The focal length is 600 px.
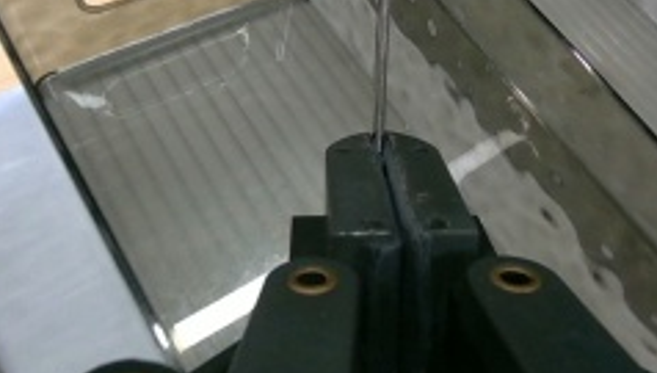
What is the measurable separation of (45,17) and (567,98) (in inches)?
8.74

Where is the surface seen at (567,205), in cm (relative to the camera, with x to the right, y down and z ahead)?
(9.0, 0.7, 22.6)

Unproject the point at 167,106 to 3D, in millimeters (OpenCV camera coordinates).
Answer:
(-76, -38, 279)

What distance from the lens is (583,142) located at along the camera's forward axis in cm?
25.0

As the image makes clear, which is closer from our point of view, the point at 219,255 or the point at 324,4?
the point at 219,255

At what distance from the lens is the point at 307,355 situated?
61mm

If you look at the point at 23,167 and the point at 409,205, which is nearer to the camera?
the point at 409,205

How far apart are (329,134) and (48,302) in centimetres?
14.0

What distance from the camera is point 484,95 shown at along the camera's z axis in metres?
0.238

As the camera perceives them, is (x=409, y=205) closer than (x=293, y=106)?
Yes

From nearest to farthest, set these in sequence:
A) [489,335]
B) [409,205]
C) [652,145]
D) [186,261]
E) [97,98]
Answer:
[489,335], [409,205], [652,145], [186,261], [97,98]

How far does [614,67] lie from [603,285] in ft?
0.536

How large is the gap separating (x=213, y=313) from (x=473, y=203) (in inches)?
4.97

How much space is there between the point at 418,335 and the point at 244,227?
0.185 m

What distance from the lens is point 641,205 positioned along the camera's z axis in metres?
0.239

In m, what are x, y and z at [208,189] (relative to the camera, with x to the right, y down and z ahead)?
(-0.053, 0.001, 0.265)

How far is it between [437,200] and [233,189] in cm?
18.8

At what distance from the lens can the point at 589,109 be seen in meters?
0.241

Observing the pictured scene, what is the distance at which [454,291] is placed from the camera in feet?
0.256

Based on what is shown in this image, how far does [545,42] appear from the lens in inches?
9.61

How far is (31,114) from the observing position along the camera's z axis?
0.880 ft

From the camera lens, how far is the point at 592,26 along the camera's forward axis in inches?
13.83

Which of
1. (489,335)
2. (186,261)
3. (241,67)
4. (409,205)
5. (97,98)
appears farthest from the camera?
(241,67)
